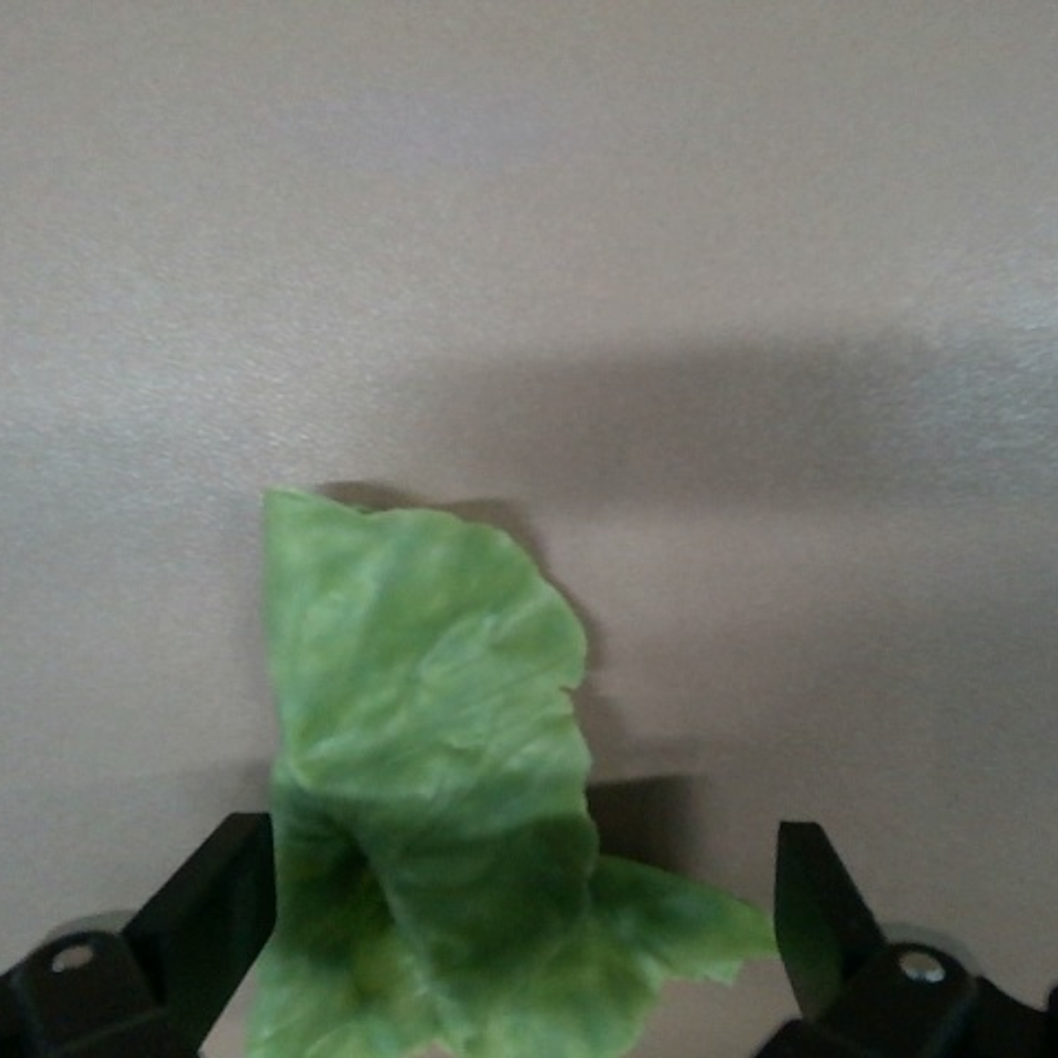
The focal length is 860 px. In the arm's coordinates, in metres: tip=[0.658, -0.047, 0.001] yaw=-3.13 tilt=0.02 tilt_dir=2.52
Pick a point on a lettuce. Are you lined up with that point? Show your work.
Lettuce: at (457, 915)
Spot straight below the gripper: (526, 861)
Gap right in the picture ≈ -0.012 m
Gap up in the picture ≈ -0.002 m
Picture right, in the arm's axes = (cos(yaw), sin(yaw)) = (cos(-3.13), sin(-3.13)) = (-1.000, -0.012)
Picture up, in the arm's axes = (-sin(yaw), cos(yaw)) = (0.012, -1.000)
Move = gap right × picture right + gap up × picture up = -0.012 × (-1.000, -0.012) + (-0.002) × (0.012, -1.000) = (0.012, 0.002) m
New position = tip + move = (0.658, -0.047) + (0.012, 0.002) = (0.670, -0.045) m
Length of the move = √(0.012² + 0.002²) = 0.012 m
Lined up (within 0.02 m)? 0.012 < 0.02, so yes
